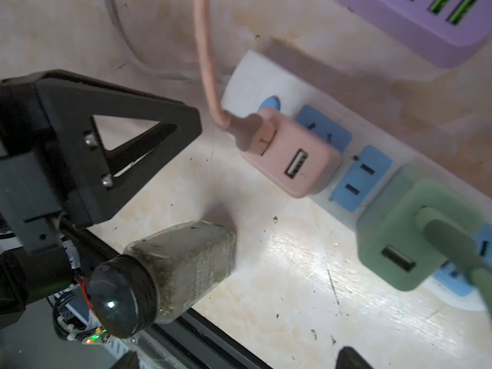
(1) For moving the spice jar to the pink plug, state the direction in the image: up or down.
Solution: up
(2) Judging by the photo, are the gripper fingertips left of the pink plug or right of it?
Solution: left
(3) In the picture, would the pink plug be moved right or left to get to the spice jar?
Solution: left
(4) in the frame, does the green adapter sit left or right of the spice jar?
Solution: right
